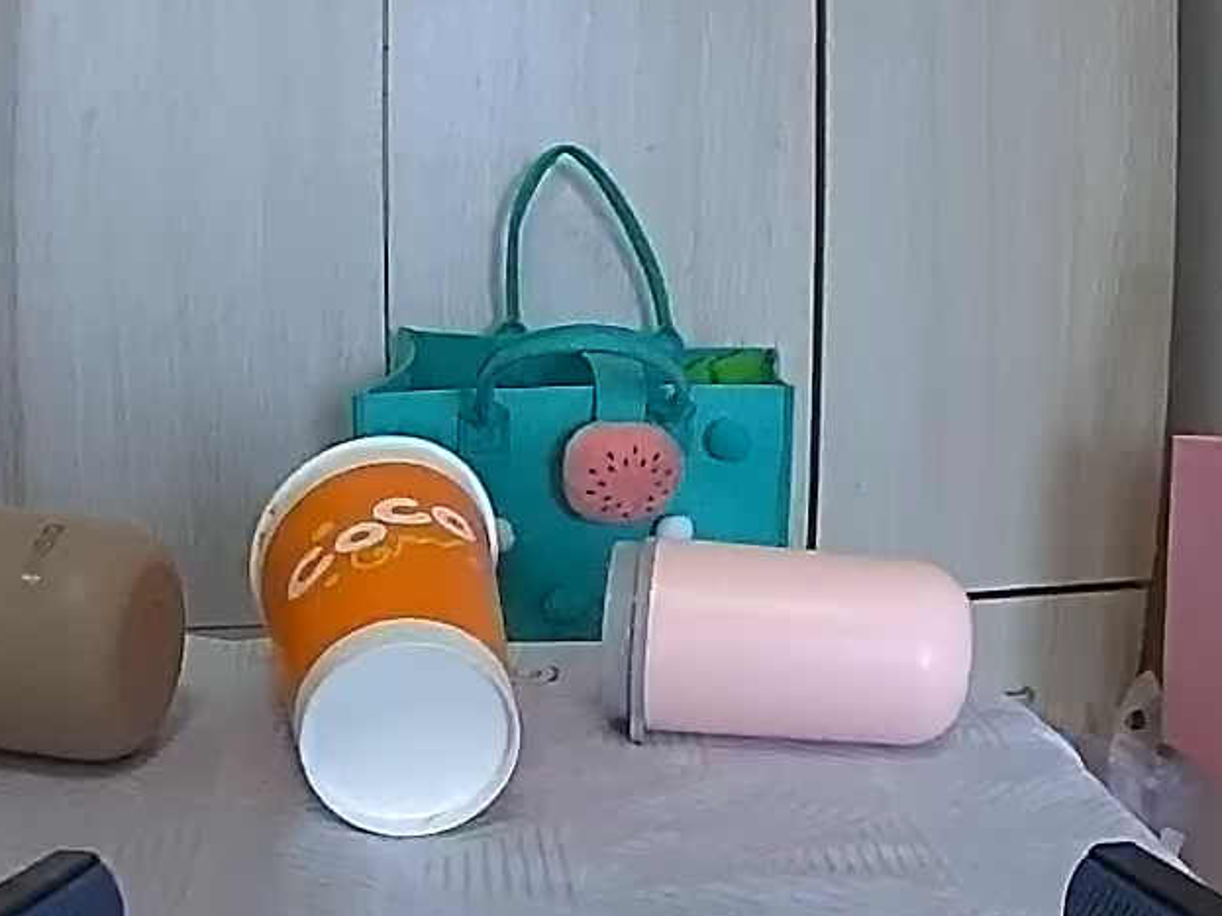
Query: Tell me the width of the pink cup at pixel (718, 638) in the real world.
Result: 0.060m
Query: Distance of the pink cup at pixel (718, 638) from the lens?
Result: 0.452m
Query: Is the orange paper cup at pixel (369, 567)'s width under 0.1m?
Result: Yes
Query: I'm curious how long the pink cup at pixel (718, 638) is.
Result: 0.117m
